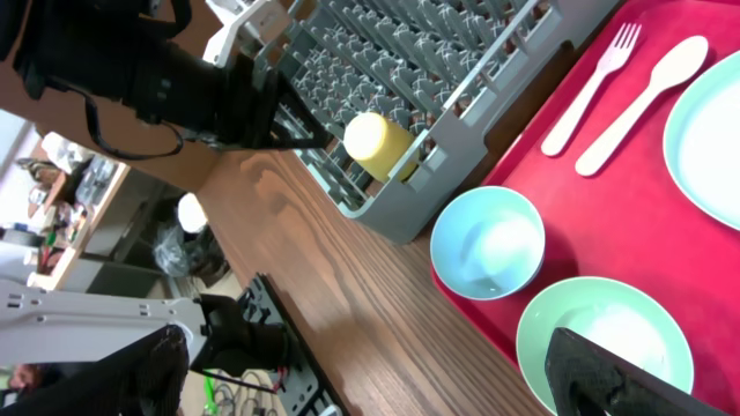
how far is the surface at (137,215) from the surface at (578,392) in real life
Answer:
2.597 m.
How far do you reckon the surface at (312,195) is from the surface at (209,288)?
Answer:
1.890 m.
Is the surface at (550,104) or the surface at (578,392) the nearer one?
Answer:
The surface at (578,392).
